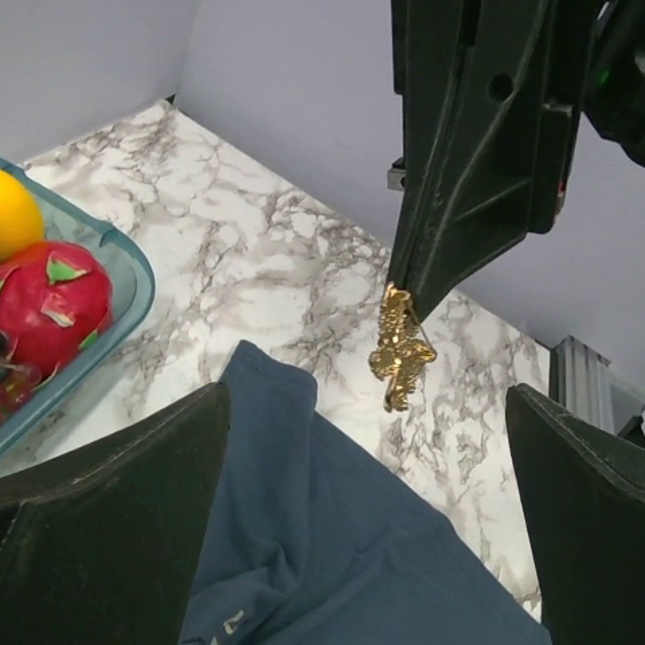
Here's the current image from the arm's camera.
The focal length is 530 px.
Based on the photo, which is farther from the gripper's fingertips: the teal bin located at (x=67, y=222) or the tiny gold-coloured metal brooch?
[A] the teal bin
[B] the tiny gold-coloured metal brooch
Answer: [A]
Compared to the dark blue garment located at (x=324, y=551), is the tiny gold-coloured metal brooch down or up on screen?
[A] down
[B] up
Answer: [B]
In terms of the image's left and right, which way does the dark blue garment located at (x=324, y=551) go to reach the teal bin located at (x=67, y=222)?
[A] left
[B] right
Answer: [A]
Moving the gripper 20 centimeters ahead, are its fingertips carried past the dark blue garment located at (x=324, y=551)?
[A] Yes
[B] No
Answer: [A]
